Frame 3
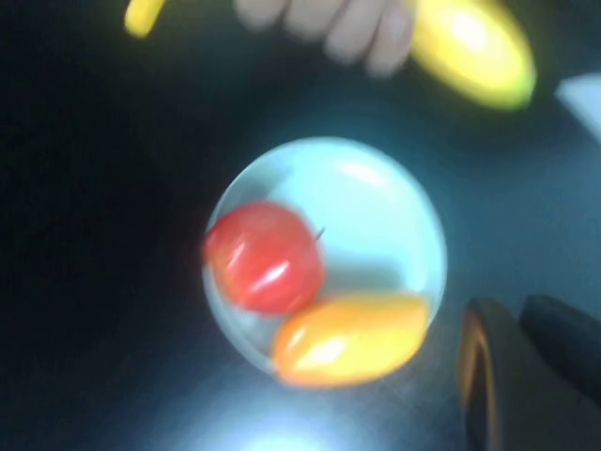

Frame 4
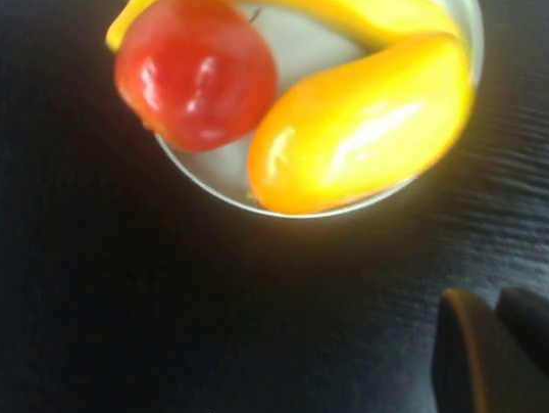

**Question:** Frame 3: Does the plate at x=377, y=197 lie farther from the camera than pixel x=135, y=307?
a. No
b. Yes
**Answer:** b

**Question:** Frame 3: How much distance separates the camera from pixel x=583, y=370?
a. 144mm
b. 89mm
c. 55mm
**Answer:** b

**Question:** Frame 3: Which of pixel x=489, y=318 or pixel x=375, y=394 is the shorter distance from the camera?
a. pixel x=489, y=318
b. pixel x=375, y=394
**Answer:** a

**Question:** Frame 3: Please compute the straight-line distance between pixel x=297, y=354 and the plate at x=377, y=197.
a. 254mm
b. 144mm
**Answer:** b

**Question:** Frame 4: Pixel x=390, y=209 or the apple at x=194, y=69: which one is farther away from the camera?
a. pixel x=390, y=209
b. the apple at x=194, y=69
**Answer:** a

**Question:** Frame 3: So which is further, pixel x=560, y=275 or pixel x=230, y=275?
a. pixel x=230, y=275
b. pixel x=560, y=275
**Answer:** b

